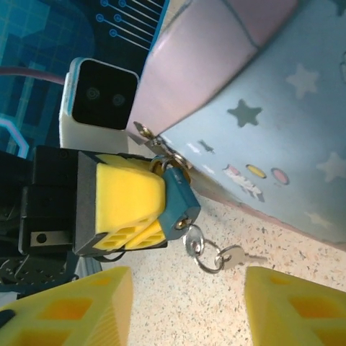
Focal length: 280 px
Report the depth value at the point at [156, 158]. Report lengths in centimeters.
14.6 cm
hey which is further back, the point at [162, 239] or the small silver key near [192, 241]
the point at [162, 239]
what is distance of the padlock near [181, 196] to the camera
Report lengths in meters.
0.123 m
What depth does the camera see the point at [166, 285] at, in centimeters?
33.1 cm
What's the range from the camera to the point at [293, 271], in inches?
7.3 in
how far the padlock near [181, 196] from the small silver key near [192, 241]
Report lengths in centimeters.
2.0 cm
